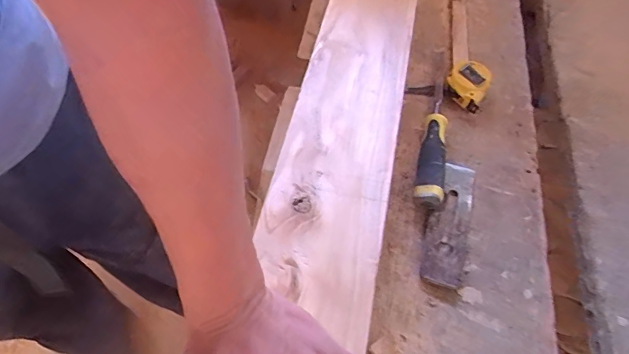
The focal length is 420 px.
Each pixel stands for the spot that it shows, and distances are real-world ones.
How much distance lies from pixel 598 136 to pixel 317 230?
16.55 inches

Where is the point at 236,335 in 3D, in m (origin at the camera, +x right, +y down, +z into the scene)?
(-0.052, 0.106, 0.281)

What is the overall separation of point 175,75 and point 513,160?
1.478ft

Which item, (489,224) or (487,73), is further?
(487,73)

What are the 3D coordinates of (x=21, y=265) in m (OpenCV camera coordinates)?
(-0.331, 0.100, 0.474)

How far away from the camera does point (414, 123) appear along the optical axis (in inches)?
21.82

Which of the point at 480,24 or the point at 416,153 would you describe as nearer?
the point at 416,153

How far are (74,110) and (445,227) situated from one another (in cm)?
45.7

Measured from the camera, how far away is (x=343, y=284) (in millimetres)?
351

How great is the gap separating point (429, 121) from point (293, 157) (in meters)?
0.210

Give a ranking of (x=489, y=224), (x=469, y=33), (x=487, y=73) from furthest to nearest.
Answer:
(x=469, y=33) → (x=487, y=73) → (x=489, y=224)

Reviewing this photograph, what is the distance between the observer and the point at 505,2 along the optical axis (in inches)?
28.65

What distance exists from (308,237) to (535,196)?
0.295 meters

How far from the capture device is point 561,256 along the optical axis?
1096mm

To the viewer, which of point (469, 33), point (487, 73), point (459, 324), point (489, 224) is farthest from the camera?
point (469, 33)

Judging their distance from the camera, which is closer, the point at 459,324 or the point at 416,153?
the point at 459,324

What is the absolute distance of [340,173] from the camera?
413mm

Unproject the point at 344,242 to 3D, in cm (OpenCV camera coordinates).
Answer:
(2.7, 5.8, 37.3)

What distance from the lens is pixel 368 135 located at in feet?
1.459

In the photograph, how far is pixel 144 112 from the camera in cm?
22.2

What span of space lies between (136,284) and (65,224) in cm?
36.3

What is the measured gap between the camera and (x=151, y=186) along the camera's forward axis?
9.48 inches

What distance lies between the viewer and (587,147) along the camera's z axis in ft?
1.776
